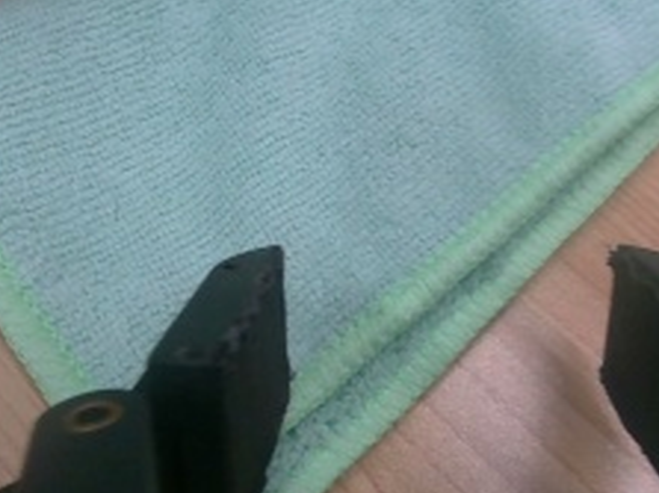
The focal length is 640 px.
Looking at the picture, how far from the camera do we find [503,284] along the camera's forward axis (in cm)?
12.1

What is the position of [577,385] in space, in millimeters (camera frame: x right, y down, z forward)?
(46, 26, 114)

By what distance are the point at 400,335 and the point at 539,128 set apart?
5.3cm

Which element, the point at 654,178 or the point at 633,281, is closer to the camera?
the point at 633,281

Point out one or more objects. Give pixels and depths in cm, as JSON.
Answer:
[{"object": "cloth", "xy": [359, 110], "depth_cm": 13.7}]

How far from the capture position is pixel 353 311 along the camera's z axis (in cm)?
11.7

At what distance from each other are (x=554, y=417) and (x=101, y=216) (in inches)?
3.73

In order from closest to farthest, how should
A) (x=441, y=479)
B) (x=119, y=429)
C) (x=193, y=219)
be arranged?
(x=119, y=429), (x=441, y=479), (x=193, y=219)

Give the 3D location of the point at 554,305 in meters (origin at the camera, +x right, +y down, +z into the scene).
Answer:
(0.044, 0.011, 0.121)

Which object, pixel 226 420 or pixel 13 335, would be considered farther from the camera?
pixel 13 335

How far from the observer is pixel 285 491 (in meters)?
0.109

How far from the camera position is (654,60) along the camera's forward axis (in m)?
0.135

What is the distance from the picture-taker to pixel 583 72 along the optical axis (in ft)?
0.443

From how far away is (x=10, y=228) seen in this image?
132mm

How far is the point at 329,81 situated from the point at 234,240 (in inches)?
1.63

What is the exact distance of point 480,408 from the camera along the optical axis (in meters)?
0.114

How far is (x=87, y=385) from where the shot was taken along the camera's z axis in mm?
110

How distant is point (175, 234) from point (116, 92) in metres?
0.037
